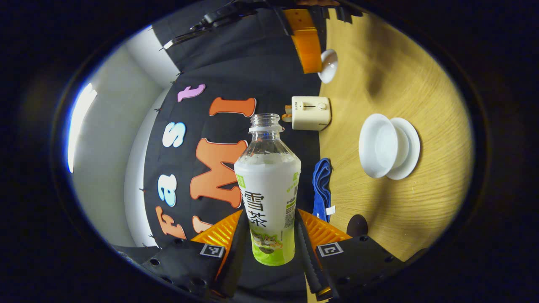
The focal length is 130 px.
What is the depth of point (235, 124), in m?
0.711
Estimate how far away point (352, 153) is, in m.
0.295
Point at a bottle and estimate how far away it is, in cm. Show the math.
Pixel: (268, 164)
Edge pixels: (240, 189), (297, 189)
Apparent span = 297 - 240 = 57 px
Physical span ≈ 4.3 cm
Depth = focal length * physical span / apparent span = 130 * 4.3 / 57 = 9.8 cm
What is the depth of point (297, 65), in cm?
71.5
